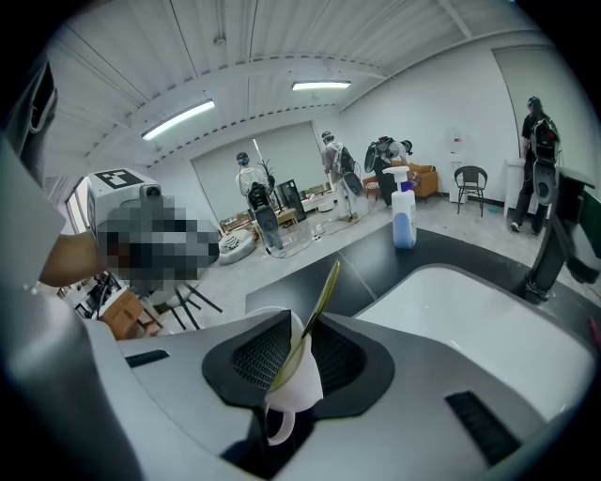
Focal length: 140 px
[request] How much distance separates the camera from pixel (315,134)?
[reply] 349 cm
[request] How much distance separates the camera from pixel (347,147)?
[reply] 383 cm
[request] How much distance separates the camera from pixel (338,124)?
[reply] 347 cm
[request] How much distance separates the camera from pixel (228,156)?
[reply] 305 cm
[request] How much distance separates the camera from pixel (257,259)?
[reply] 233 cm
